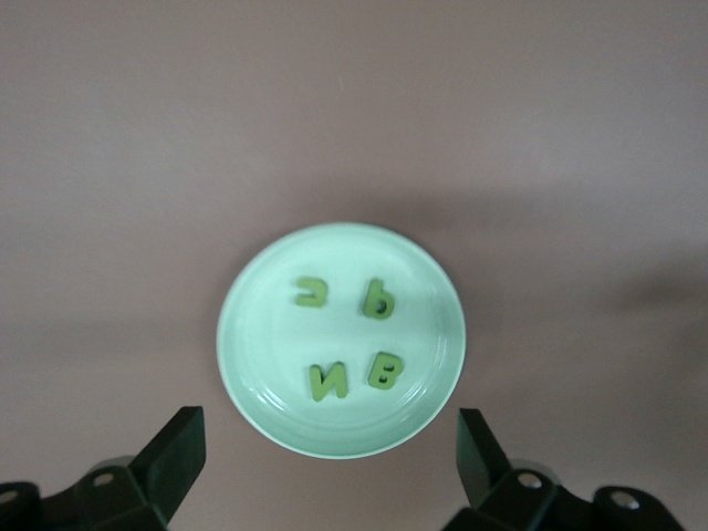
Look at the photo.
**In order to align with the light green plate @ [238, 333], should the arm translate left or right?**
left

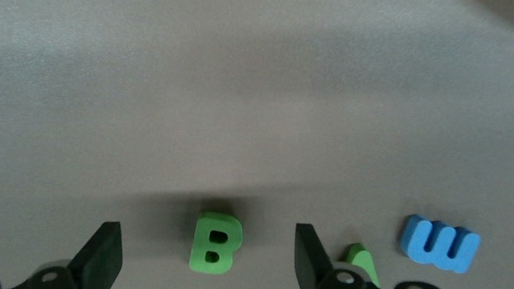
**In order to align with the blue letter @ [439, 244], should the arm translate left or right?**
right

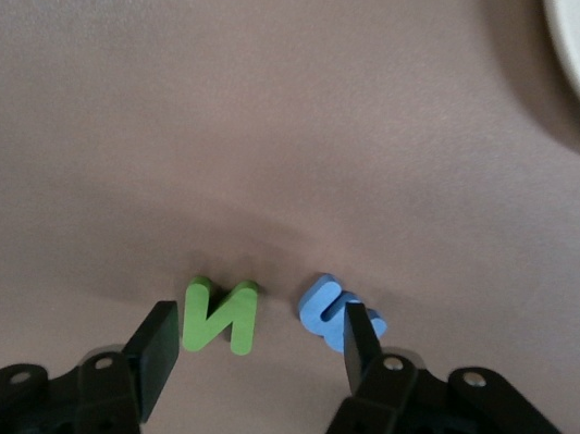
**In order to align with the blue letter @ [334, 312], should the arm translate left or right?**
right

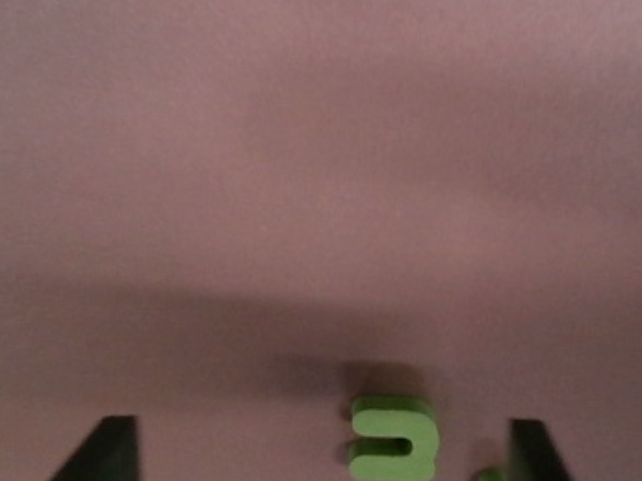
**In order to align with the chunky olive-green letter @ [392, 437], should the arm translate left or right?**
right

